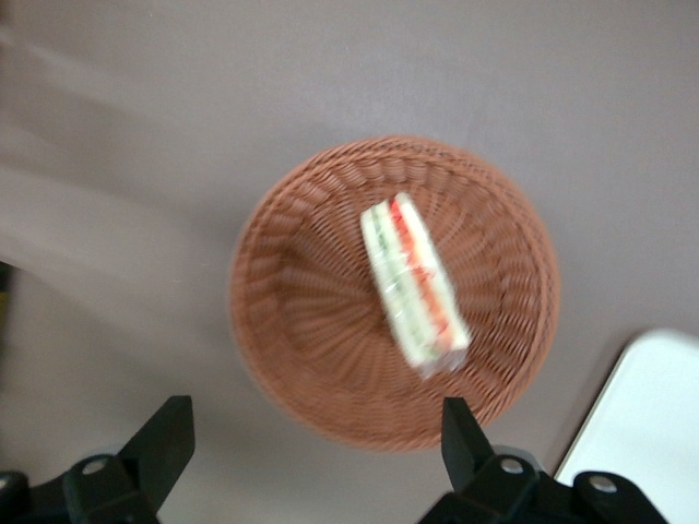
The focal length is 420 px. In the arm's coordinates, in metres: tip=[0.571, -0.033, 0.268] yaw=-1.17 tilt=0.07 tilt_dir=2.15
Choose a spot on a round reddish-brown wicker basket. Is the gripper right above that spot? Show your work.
Round reddish-brown wicker basket: pixel (319, 348)
Where the gripper would land: (355, 274)
Error right in the picture ≈ -0.039 m
Error up in the picture ≈ -0.078 m
Picture right, in the arm's axes = (cos(yaw), sin(yaw)) = (cos(-1.17), sin(-1.17)) = (0.390, -0.921)
Picture up, in the arm's axes = (-sin(yaw), cos(yaw)) = (0.921, 0.390)
Move = error right × picture right + error up × picture up = -0.039 × (0.390, -0.921) + (-0.078) × (0.921, 0.390) = (-0.087, 0.005) m
New position = tip + move = (0.571, -0.033) + (-0.087, 0.005) = (0.484, -0.028) m
Distance to move = √((-0.087)² + 0.005²) = 0.087 m
Lined up (within 0.02 m)? 0.087 ≥ 0.02, so no
